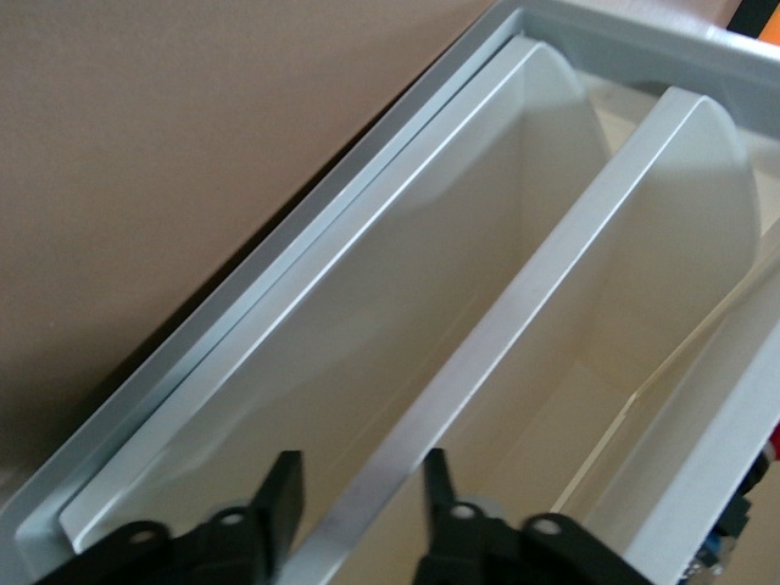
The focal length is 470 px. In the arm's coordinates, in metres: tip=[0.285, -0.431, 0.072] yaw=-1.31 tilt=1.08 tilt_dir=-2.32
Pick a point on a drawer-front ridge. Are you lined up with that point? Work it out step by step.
Drawer-front ridge: pixel (524, 280)
Where the gripper would land if lowered straight down: (364, 476)
Offset right in the image ~ 0.081 m
Offset up in the image ~ 0.037 m
Image right, in the arm's axes = (cos(yaw), sin(yaw)) = (cos(-1.31), sin(-1.31)) = (0.258, -0.966)
Image up, in the arm's axes = (-sin(yaw), cos(yaw)) = (0.966, 0.258)
Move = offset right * image right + offset up * image up = 0.081 * (0.258, -0.966) + 0.037 * (0.966, 0.258) = (0.057, -0.069) m
Goal = tip + move = (0.285, -0.431) + (0.057, -0.069) = (0.342, -0.500) m
Distance to move = sqrt(0.057**2 + (-0.069)**2) = 0.089 m
Lined up (within 0.02 m)? 0.089 >= 0.02, so no
